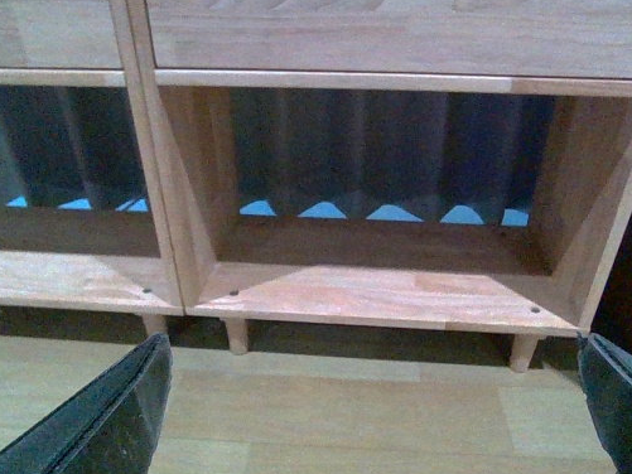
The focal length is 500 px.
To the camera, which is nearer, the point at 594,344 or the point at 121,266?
the point at 594,344

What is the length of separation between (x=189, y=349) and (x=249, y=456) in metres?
0.229

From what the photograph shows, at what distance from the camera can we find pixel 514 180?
898 millimetres

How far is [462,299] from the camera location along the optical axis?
0.763 m

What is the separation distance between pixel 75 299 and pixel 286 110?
0.462m

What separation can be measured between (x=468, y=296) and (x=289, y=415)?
0.323 m

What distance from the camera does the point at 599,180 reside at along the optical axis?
0.630 metres

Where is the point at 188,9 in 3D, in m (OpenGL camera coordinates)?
(-0.130, 0.233, -0.516)

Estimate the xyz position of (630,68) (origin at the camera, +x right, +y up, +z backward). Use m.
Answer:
(0.316, 0.170, -0.493)

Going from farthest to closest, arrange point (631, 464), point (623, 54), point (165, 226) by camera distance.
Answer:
point (165, 226) > point (623, 54) > point (631, 464)

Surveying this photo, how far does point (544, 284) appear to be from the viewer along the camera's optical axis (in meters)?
0.776

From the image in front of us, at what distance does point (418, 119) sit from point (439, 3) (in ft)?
1.295

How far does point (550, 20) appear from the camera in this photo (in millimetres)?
480

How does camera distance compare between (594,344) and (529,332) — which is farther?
(529,332)

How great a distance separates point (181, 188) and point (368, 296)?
1.051 ft

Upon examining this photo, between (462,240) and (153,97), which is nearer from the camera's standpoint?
(153,97)

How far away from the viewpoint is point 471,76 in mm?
514

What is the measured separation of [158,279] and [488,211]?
60.1cm

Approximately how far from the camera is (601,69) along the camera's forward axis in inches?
19.58

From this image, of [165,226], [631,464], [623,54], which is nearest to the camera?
[631,464]

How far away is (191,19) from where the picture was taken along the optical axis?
1.708 ft

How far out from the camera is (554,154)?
776 millimetres

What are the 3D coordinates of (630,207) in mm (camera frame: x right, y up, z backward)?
(376, 36, -587)
